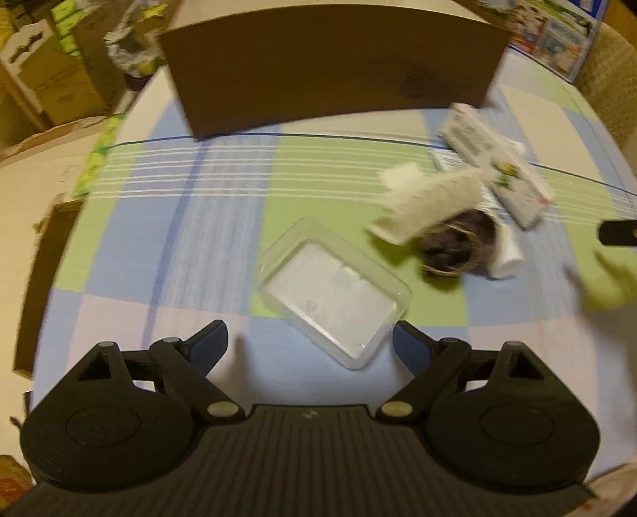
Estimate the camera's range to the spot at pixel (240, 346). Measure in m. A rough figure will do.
0.18 m

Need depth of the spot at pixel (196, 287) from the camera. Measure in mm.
195 mm

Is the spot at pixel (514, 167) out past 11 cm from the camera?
yes

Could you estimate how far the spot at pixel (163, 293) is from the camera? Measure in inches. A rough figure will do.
8 in

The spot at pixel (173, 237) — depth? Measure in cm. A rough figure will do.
21 cm

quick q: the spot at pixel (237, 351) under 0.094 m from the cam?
no

